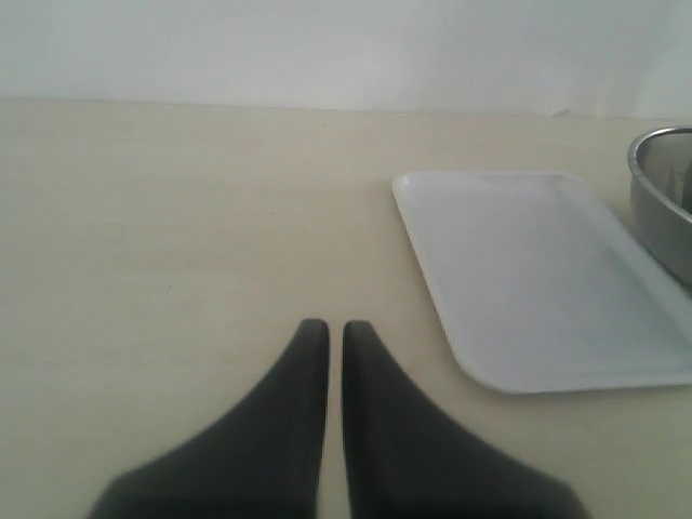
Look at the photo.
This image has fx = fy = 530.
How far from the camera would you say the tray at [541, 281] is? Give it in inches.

It's 16.3 inches away.

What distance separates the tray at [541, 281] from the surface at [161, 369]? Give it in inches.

The distance is about 11.1 inches.

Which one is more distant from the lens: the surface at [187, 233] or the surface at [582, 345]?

The surface at [187, 233] is the more distant one.

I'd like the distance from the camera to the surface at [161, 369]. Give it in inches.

12.6 inches.

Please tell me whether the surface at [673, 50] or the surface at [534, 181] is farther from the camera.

Probably the surface at [673, 50].

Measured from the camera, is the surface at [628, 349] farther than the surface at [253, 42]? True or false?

false

